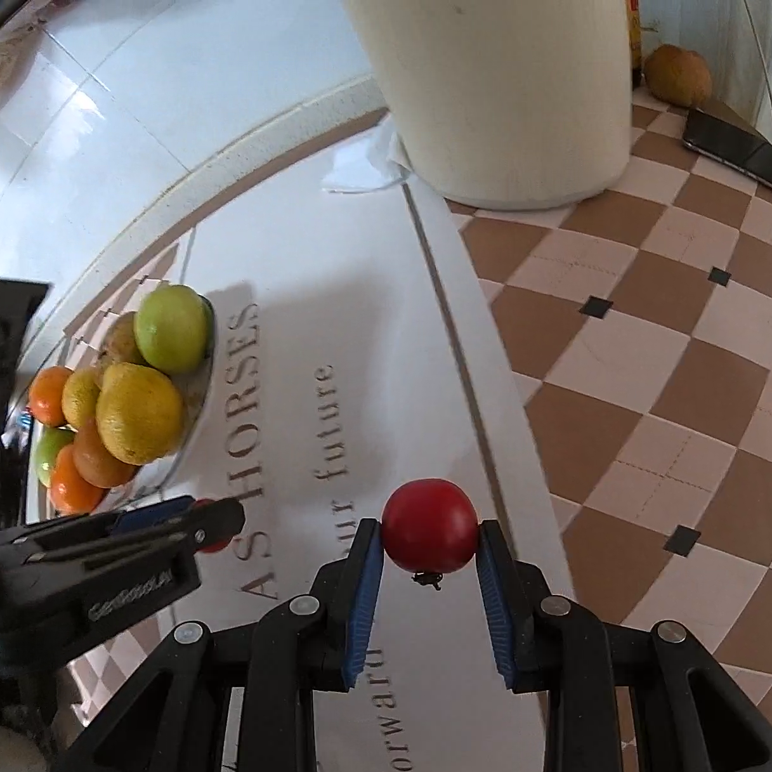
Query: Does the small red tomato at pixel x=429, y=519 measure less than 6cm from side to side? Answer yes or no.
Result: Yes
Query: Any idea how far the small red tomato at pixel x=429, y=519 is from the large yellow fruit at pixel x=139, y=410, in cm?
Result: Somewhere around 18.6cm.
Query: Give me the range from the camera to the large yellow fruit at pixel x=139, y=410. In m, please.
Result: It's about 0.181m away.
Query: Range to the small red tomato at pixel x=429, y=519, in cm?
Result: Looks like 10.5cm.
